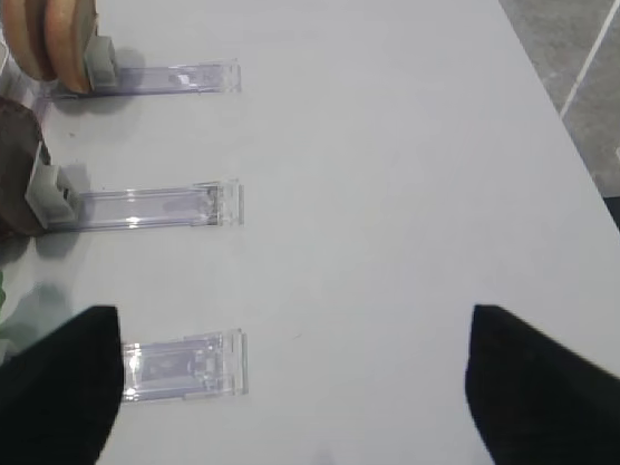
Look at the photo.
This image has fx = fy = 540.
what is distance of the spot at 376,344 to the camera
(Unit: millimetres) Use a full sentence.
Seen from the camera, the spot at 376,344 lies at a depth of 326 mm.
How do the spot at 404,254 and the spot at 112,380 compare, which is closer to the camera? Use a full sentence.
The spot at 404,254 and the spot at 112,380 differ in depth, and the closer of them is the spot at 112,380.
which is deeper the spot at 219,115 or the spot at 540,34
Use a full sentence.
From the camera's viewpoint, the farther of the spot at 219,115 and the spot at 540,34 is the spot at 540,34.
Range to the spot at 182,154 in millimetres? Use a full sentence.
The distance from the camera to the spot at 182,154 comes out to 412 mm.
